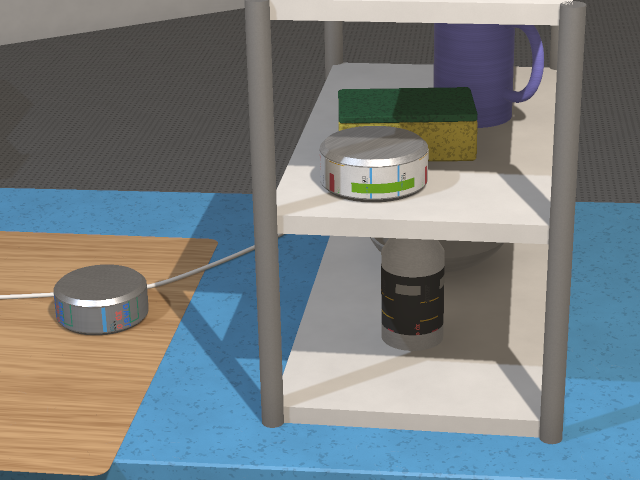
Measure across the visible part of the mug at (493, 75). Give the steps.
Real size ≈ 9.5 cm
Opposite edges: (434, 74), (541, 76)
Size in the image = √((541 - 434)² + (76 - 74)²) = 107 px
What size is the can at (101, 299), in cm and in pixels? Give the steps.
Real size ≈ 8.3 cm
Opposite edges: (55, 303), (147, 296)
Size in the image = √((147 - 55)² + (303 - 296)²) = 92 px
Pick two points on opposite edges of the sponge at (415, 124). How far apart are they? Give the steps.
Real size ≈ 11.2 cm
Opposite edges: (339, 126), (477, 123)
Size in the image = √((477 - 339)² + (126 - 123)²) = 138 px
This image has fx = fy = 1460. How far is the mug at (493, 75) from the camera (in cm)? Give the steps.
Depth = focal length × real size / size in the image = 1460 × 9.5 / 107 = 129.6 cm
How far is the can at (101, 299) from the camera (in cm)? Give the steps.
Depth = focal length × real size / size in the image = 1460 × 8.3 / 92 = 131.7 cm
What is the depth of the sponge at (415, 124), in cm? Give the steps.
Depth = focal length × real size / size in the image = 1460 × 11.2 / 138 = 118.5 cm
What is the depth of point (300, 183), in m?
1.162
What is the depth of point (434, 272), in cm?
122.9
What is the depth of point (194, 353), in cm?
128.7
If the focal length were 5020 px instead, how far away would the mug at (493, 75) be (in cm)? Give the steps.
Depth = focal length × real size / size in the image = 5020 × 9.5 / 107 = 445.7 cm
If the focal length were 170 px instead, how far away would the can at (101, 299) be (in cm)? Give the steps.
Depth = focal length × real size / size in the image = 170 × 8.3 / 92 = 15.3 cm
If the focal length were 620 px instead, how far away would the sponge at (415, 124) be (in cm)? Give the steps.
Depth = focal length × real size / size in the image = 620 × 11.2 / 138 = 50.3 cm
